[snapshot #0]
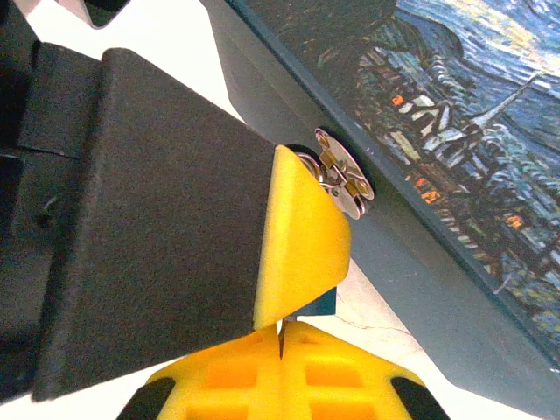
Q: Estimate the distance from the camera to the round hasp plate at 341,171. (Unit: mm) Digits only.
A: 94
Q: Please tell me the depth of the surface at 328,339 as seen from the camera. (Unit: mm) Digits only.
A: 79
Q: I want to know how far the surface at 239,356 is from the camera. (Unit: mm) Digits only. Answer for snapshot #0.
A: 73
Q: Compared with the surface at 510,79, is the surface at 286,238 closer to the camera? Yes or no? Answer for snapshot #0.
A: yes
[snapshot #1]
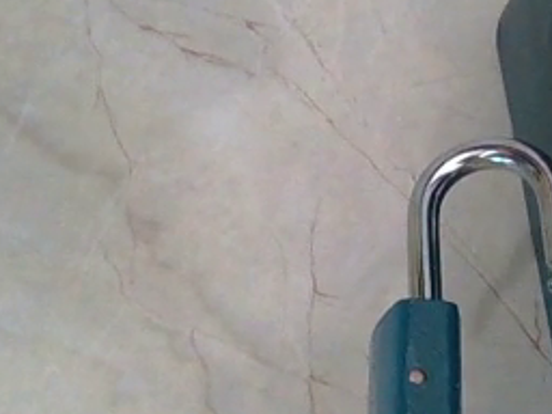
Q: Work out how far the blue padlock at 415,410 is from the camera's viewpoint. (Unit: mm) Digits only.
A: 92
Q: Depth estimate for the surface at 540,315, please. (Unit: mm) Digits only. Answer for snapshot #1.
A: 144
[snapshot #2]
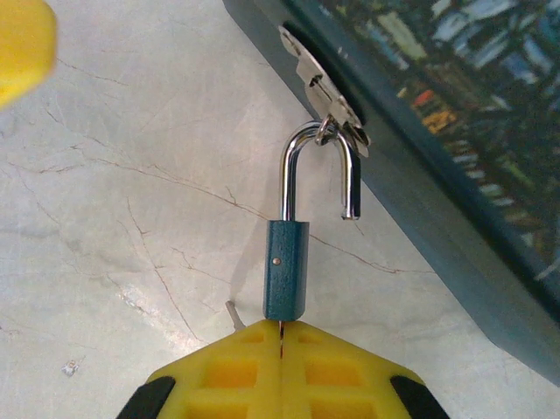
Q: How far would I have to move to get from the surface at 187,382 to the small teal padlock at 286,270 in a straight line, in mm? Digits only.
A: 33
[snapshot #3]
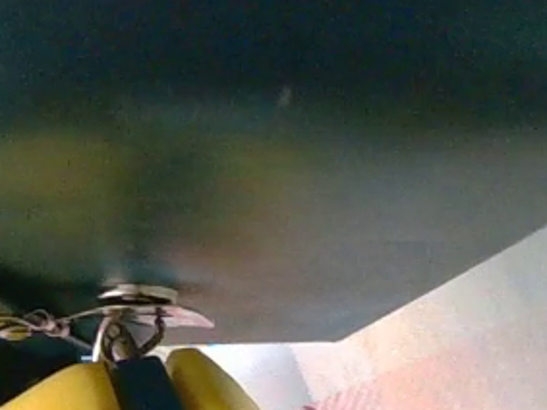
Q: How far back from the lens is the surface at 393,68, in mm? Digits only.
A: 43
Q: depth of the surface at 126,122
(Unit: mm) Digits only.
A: 46
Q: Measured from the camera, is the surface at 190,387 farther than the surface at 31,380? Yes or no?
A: no
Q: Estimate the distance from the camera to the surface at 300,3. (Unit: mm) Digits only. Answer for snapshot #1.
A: 158
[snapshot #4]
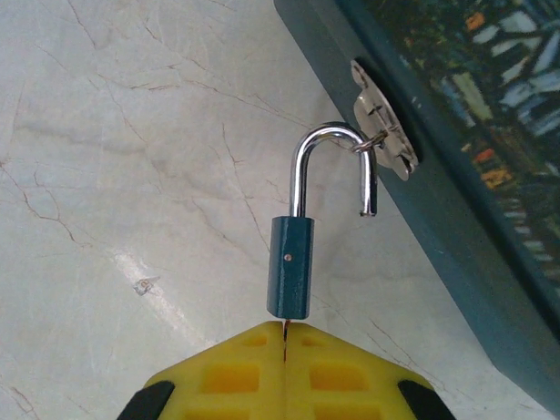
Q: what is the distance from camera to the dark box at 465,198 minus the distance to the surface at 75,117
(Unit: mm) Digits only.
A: -99
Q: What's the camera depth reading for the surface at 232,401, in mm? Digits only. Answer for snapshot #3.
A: 108
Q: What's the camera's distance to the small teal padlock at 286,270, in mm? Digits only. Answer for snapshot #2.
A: 83
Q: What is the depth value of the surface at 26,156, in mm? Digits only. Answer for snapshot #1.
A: 154
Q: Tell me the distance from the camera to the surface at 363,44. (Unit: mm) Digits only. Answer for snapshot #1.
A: 156
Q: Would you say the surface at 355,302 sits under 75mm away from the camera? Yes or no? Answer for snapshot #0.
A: no
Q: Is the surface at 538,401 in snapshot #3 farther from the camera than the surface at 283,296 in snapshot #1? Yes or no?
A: yes
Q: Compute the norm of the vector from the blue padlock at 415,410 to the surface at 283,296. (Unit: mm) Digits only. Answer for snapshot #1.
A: 58
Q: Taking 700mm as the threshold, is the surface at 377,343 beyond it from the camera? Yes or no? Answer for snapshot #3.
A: no
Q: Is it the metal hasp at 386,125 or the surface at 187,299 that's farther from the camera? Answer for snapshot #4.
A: surface at 187,299
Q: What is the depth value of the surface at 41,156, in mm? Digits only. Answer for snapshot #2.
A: 148
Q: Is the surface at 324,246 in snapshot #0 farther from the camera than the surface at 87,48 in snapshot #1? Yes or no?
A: no
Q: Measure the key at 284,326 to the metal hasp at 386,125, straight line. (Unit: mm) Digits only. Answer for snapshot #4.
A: 52
